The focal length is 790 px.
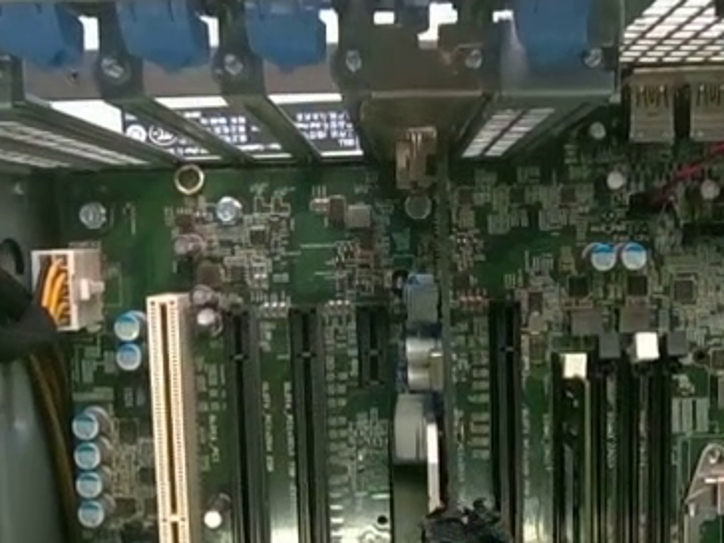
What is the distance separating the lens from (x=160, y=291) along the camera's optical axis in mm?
248

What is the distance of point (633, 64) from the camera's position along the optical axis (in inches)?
8.04

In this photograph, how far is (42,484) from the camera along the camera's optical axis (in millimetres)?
244

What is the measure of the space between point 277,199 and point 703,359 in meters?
0.142

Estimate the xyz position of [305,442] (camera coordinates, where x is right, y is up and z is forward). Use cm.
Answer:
(-1.7, -5.4, 24.6)

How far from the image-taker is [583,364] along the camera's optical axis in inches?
8.76

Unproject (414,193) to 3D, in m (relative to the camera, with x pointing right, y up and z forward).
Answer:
(0.017, 0.024, 0.242)

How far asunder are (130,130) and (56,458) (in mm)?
120

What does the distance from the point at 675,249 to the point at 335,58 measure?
0.492 ft

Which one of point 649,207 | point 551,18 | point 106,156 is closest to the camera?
point 551,18

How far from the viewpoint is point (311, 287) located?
0.246m

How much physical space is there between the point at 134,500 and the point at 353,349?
83mm

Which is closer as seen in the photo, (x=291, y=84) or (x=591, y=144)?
(x=291, y=84)

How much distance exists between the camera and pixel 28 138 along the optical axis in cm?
17.7

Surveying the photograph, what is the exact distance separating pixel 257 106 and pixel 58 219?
4.93 inches

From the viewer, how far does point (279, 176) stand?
0.805ft

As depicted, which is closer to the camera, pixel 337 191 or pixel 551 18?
pixel 551 18

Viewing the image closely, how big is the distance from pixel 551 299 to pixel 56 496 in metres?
0.168

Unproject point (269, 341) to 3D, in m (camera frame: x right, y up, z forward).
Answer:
(-0.028, -0.022, 0.246)

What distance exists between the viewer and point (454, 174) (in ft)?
0.795

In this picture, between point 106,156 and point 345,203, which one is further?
point 345,203

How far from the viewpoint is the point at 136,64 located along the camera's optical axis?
5.37 inches

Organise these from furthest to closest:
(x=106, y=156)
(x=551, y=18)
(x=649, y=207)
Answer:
(x=649, y=207), (x=106, y=156), (x=551, y=18)
